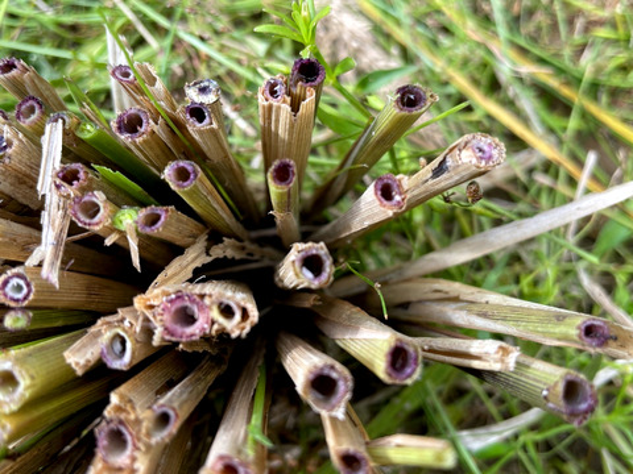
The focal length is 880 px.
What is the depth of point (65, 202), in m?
0.189
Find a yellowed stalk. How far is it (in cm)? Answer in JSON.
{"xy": [414, 187], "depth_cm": 19.8}
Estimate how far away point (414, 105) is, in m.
0.196
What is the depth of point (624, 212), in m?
0.276
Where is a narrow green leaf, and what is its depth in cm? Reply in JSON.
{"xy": [125, 184], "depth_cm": 19.7}
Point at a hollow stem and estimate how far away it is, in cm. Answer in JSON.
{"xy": [375, 142], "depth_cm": 20.9}
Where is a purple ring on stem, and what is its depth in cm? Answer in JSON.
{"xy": [185, 317], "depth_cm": 17.4}
